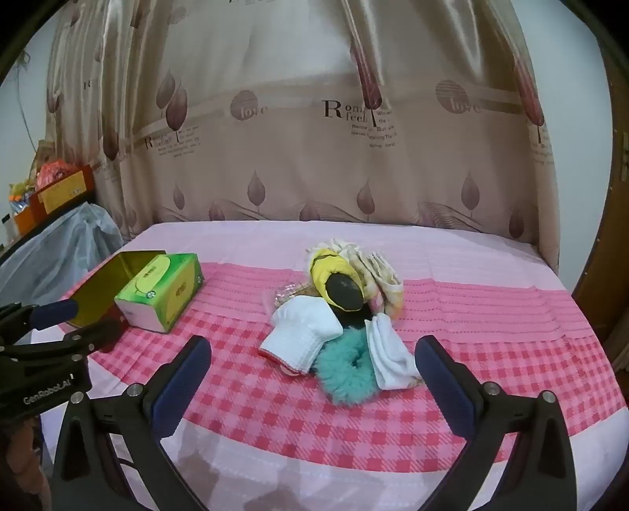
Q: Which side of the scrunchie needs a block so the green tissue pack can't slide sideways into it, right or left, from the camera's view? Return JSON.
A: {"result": "left"}
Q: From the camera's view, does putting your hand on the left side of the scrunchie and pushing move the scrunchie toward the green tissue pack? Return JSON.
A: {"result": "no"}
